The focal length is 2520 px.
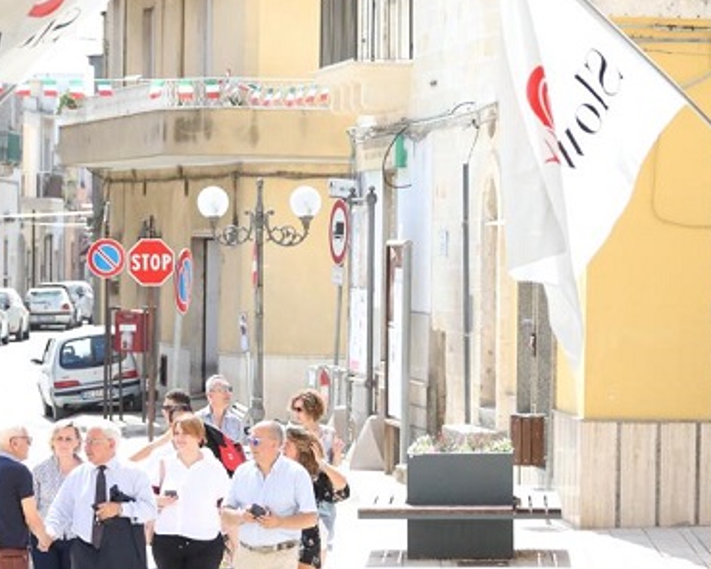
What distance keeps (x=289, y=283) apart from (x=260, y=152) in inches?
116

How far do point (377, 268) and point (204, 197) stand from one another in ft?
13.6

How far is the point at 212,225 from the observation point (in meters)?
38.9

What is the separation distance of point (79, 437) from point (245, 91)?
21634 mm

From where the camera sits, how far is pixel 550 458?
72.9 feet

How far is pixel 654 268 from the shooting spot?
2084 cm

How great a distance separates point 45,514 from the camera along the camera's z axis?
14.2m

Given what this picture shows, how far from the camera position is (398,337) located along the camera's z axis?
2820cm

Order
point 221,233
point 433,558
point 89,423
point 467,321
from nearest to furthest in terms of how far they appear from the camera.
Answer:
1. point 89,423
2. point 433,558
3. point 467,321
4. point 221,233

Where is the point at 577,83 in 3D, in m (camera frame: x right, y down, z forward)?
(0.89, -0.80, 10.10)

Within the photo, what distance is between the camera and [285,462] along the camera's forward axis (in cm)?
1331

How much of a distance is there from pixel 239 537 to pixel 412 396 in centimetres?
1438

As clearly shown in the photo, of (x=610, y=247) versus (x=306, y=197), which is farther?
(x=306, y=197)

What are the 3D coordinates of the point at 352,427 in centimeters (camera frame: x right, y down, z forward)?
(-3, 173, 3037)

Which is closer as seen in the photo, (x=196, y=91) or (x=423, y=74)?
(x=423, y=74)

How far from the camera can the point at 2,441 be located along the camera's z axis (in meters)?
13.1

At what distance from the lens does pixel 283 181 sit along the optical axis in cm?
3740

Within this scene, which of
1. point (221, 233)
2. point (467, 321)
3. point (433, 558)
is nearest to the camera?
point (433, 558)

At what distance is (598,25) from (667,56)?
10830 mm

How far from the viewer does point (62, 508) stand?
13399mm

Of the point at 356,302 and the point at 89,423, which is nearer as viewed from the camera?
the point at 89,423

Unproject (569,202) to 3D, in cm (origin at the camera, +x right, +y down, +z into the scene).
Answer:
(85, -32, 1003)

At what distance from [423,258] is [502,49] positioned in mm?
17128
